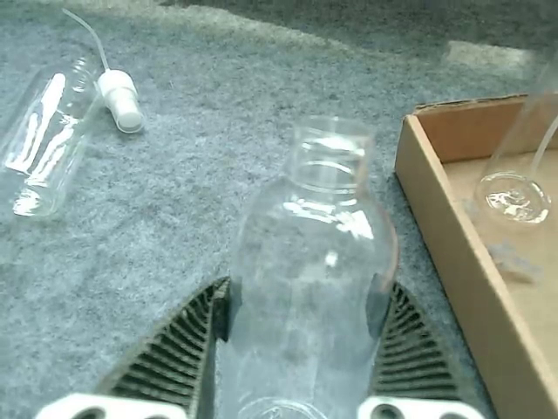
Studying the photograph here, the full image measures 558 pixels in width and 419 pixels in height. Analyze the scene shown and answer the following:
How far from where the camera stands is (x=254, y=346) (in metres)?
0.134

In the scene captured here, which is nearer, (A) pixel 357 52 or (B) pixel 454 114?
(B) pixel 454 114

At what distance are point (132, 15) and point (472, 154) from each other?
0.304 m

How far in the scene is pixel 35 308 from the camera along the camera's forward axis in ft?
0.619

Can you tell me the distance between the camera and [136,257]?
204 millimetres

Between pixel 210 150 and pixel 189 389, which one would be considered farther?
pixel 210 150

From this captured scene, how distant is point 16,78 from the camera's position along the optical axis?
11.67 inches

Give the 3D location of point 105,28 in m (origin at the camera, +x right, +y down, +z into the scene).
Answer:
(-0.156, -0.153, 0.334)

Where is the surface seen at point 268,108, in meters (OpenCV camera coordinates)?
(-0.014, -0.069, 0.268)

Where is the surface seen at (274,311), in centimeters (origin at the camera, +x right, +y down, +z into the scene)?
(-0.5, 3.3, 12.6)

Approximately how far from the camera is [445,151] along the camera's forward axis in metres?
0.224

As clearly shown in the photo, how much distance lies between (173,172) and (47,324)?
0.335 ft

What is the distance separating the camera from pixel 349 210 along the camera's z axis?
12.5 centimetres

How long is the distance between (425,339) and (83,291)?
0.161 metres

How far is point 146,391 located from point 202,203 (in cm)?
13.6

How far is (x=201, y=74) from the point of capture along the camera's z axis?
29.3 cm

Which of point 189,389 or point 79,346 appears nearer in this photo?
point 189,389

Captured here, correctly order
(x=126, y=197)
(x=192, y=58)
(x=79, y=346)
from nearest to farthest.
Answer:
1. (x=79, y=346)
2. (x=126, y=197)
3. (x=192, y=58)

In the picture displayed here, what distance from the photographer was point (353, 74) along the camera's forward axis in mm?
288

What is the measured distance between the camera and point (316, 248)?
4.83 inches

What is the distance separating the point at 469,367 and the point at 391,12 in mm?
287

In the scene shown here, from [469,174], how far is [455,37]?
0.144 m

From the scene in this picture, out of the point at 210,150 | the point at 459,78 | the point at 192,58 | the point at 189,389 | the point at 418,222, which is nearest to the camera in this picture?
the point at 189,389
